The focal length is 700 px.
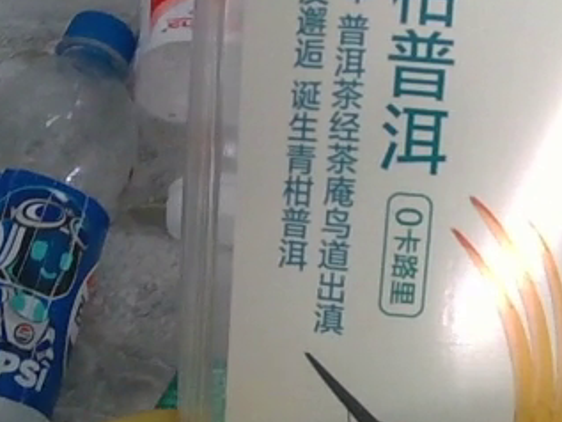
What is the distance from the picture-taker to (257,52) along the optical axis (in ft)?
0.243

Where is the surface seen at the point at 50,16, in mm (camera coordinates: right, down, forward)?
(-116, -99, 363)

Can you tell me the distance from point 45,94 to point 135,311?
95 mm

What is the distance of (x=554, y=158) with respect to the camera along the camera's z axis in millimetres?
70

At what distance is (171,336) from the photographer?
0.299 meters

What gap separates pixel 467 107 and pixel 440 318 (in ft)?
0.073

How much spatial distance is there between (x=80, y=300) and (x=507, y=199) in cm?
21.7

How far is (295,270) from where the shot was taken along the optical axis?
74 mm

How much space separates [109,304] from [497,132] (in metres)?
0.253

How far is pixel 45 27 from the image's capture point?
0.359 meters

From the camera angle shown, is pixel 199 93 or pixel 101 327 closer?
pixel 199 93

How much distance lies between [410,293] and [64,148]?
221mm

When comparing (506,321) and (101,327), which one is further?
(101,327)

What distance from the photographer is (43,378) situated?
9.47 inches

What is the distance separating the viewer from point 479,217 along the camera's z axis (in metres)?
0.071

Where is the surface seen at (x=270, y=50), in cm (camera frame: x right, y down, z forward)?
(-0.1, -1.7, 7.4)

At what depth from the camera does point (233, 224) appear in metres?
0.076

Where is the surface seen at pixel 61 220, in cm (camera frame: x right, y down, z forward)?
(-7.7, 0.3, 25.6)

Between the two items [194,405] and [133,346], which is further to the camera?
[133,346]

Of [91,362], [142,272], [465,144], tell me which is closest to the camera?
[465,144]

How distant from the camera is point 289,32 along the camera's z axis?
0.073 m

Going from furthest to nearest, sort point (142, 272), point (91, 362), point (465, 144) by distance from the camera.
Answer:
1. point (142, 272)
2. point (91, 362)
3. point (465, 144)
